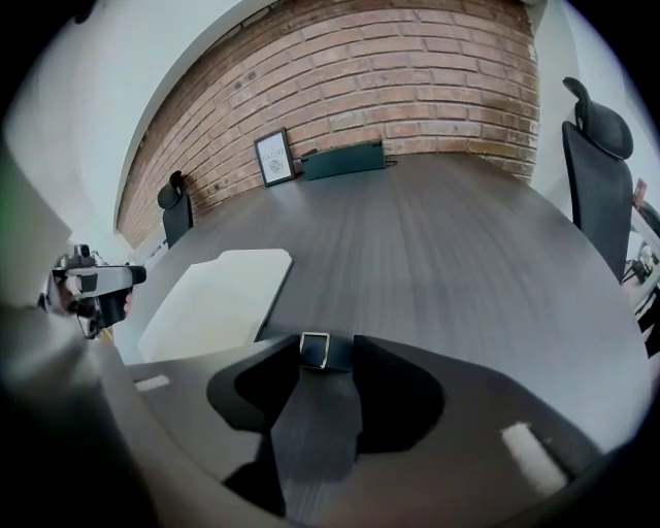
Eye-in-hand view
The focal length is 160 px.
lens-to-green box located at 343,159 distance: 388 mm
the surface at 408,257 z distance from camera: 151 mm
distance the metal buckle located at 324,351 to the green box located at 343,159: 453 mm
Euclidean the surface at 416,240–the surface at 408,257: 29 mm
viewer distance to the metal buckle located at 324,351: 99 mm
